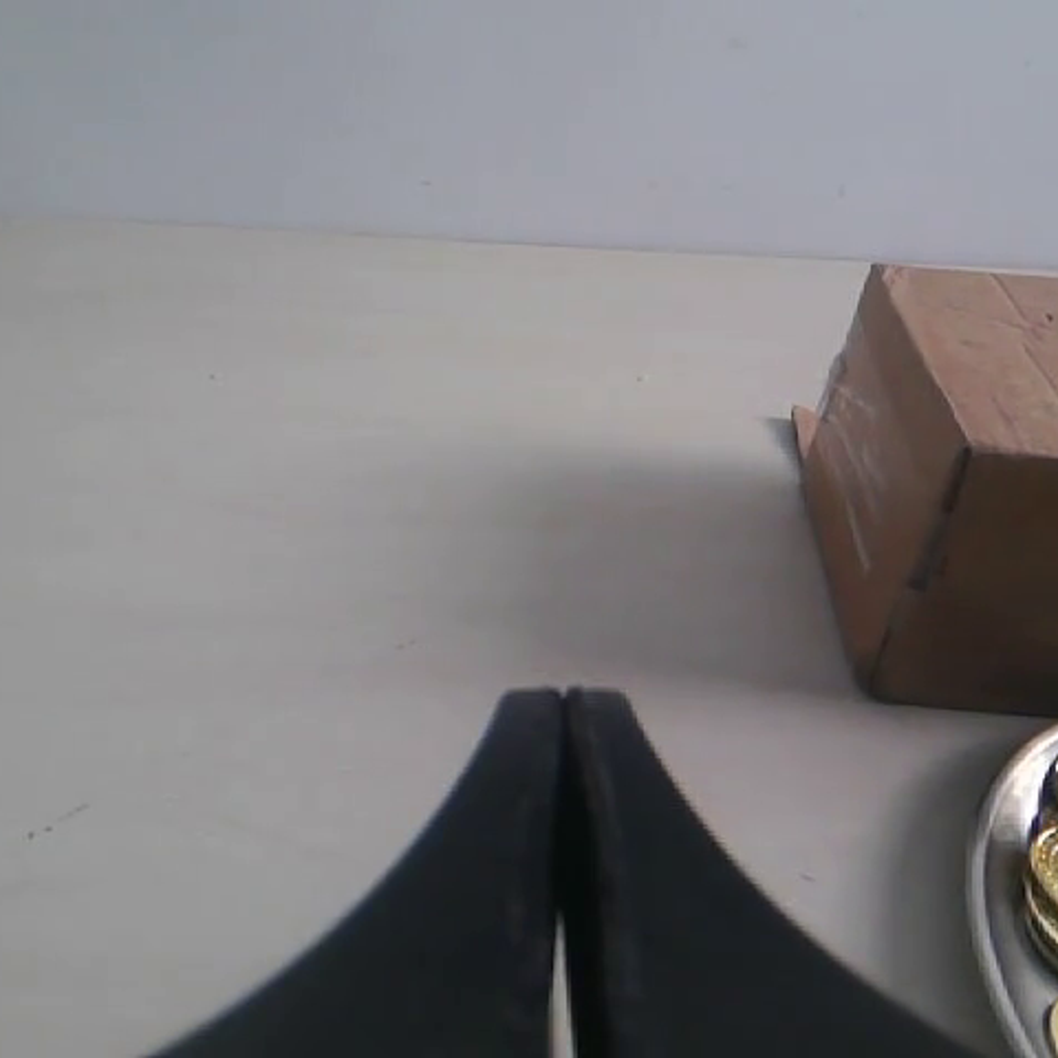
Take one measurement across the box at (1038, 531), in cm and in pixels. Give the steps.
Actual span ≈ 16.3 cm
Edge pixels: (1038, 278), (1038, 713)
Apparent span = 713 - 278 = 435 px
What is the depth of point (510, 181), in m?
0.66
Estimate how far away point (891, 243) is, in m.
0.70
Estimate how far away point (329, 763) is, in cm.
33.5
